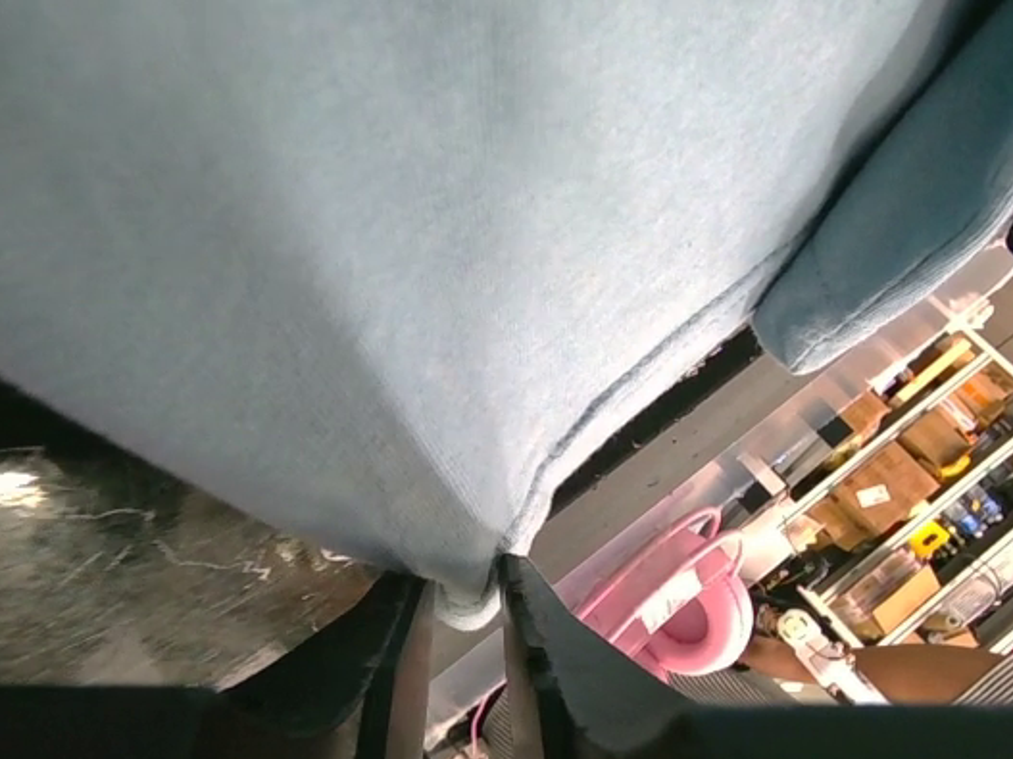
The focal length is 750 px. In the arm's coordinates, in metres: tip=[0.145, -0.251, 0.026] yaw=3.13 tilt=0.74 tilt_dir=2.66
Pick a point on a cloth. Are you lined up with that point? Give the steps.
Cloth: pixel (360, 260)
Going straight down, the gripper lands at: (466, 565)
Offset right in the image ≈ -0.003 m
Offset up in the image ≈ 0.085 m
Image right, in the arm's axes = (cos(yaw), sin(yaw)) = (cos(3.13), sin(3.13)) = (-1.000, 0.012)
Image up, in the arm's axes = (-sin(yaw), cos(yaw)) = (-0.012, -1.000)
Move = offset right × image right + offset up × image up = -0.003 × (-1.000, 0.012) + 0.085 × (-0.012, -1.000) = (0.002, -0.085) m
Goal = tip + move = (0.145, -0.251) + (0.002, -0.085) = (0.147, -0.336) m
Length of the move = √(0.002² + (-0.085)²) = 0.085 m
Lined up (within 0.02 m)? 0.085 ≥ 0.02, so no
